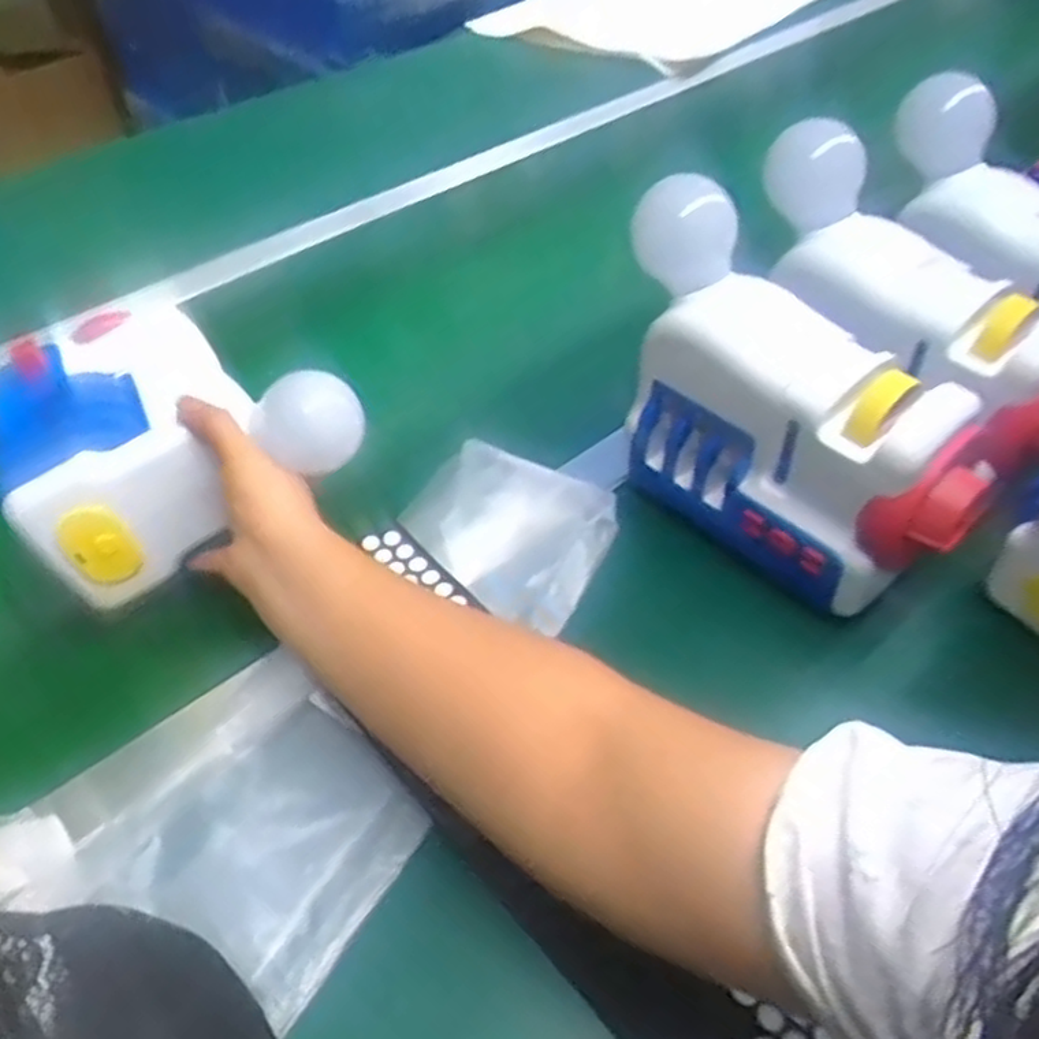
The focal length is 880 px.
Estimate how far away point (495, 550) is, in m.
0.540
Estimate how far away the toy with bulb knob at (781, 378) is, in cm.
50.1
